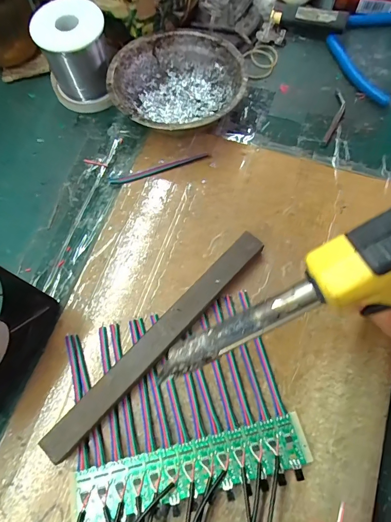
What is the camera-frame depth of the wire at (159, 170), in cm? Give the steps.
Opposite edges: (110, 183), (209, 155)
Real span across the line of sight ≈ 9.8 cm
Span in the image = √((209 - 110)² + (183 - 155)²) = 103 px
Focal length ≈ 350 px
Distance = focal length × real span / span in the image = 350 × 9.8 / 103 = 33.3 cm
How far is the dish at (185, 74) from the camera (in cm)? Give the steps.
Opposite edges: (106, 79), (247, 79)
Real span across the line of sight ≈ 13.7 cm
Span in the image = 247 - 106 = 141 px
Distance = focal length × real span / span in the image = 350 × 13.7 / 141 = 34.0 cm
